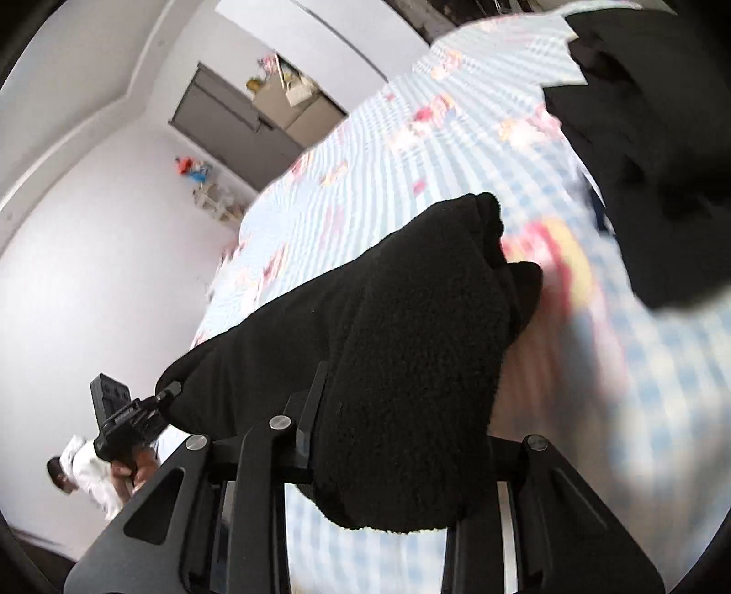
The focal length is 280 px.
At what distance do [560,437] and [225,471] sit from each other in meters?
0.191

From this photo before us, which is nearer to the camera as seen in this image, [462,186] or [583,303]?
[583,303]

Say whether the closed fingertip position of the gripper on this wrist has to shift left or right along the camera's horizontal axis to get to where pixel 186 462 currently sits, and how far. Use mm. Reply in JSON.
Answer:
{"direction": "left", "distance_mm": 52}

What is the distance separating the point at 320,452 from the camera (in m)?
0.072

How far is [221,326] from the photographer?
666 mm

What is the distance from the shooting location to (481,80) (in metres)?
0.416

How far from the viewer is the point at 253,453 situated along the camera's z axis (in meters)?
0.065

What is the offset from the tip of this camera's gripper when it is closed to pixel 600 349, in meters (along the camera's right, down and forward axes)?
(0.161, -0.003, 0.012)

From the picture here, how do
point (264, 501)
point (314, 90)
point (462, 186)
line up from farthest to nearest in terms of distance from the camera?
point (314, 90)
point (462, 186)
point (264, 501)

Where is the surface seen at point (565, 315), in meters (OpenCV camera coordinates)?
(0.151, 0.011, 0.173)

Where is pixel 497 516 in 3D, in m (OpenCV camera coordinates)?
(0.031, 0.050, 0.045)

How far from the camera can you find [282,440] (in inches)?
2.98

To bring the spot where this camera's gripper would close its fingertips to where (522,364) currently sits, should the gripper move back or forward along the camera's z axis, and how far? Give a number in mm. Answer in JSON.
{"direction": "forward", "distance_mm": 54}

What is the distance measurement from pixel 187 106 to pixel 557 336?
10.545 feet

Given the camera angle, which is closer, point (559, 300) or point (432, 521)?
point (432, 521)

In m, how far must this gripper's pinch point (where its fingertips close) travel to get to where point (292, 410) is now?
0.048

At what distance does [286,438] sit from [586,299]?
0.213 metres

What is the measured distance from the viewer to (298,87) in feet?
4.972

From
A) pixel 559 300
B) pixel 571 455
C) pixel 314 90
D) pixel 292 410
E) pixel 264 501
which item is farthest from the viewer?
pixel 314 90

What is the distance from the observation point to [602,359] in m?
0.137

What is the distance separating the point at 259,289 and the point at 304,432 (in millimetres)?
563

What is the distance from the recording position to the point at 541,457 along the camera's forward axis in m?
0.061

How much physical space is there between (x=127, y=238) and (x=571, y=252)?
2782 millimetres

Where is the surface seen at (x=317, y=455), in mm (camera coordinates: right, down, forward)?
(-14, 45, 72)

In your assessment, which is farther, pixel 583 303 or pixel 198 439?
pixel 583 303

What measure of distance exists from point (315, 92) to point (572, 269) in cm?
206.2

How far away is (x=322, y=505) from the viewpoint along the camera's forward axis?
65 millimetres
